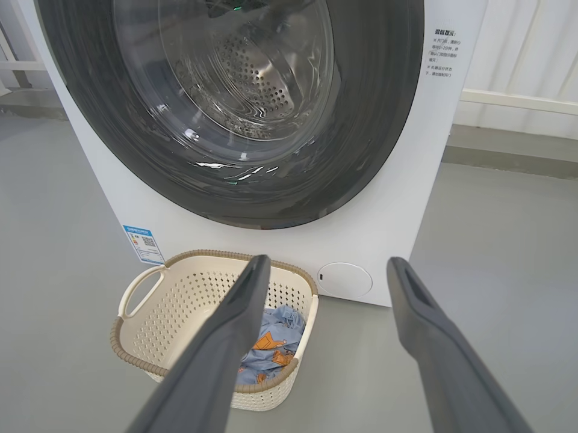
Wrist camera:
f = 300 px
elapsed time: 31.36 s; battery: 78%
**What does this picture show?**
It shows your gripper in front of a white washing machine, with a cream laundry basket holding some fabric on the grey floor.

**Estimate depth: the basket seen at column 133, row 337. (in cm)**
roughly 46.6 cm

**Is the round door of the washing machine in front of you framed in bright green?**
No, its frame is dark grey.

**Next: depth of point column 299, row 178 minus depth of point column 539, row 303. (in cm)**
roughly -17.3 cm

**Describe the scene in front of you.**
A white front-loading washing machine with a dark round door stands on a smooth grey floor. A cream laundry basket with a tan rim sits in front of it, holding some blue and orange fabric. Your two dark gripper fingers reach in from the bottom of the view, and there is a white wall behind the machine.

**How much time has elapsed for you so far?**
31.36 s

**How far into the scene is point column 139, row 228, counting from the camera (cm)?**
roughly 61.6 cm

